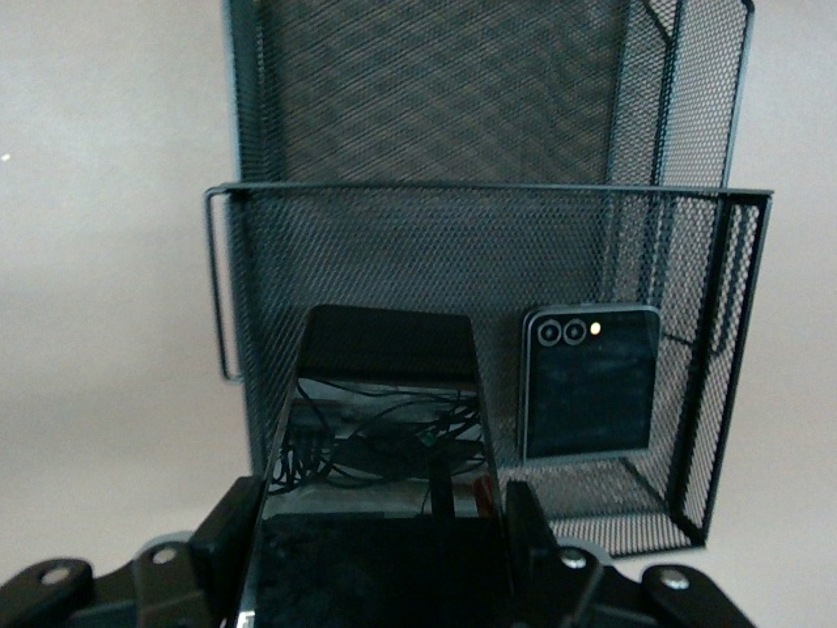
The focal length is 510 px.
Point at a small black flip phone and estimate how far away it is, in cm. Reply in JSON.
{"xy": [589, 386], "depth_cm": 29.0}
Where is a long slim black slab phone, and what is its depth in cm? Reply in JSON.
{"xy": [378, 393], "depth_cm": 18.6}
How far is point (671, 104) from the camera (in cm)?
31.5
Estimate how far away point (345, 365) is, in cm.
19.5
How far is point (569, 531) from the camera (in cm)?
29.8
